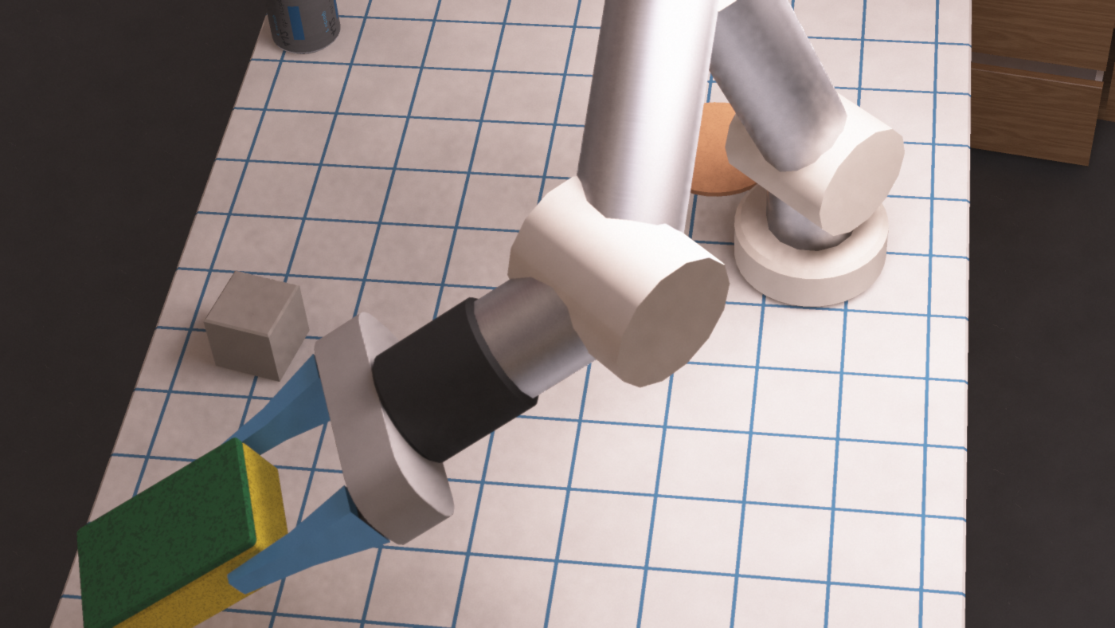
The distance from the camera to the spot at pixel column 150, row 547 is 1.1 meters.
The distance from the camera to the block at pixel column 256, row 325 is 1.3 meters.
The distance from the camera to the spot at pixel column 1061, row 213 is 2.4 meters.
The distance from the camera to the sponge at pixel column 180, row 543 is 1.1 meters.
The distance from the camera to the spot at pixel column 803, row 266 is 1.4 meters.
The distance from the camera to the spot at pixel column 295, row 331 is 1.4 meters.
The z-distance from the camera to the spot at pixel column 817, row 293 is 1.4 meters.
The depth at the spot at pixel column 988, row 417 is 2.2 meters.
